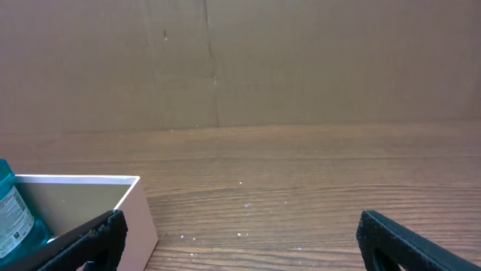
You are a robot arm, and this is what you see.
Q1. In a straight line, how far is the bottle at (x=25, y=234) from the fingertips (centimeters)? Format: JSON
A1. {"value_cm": 32.7}

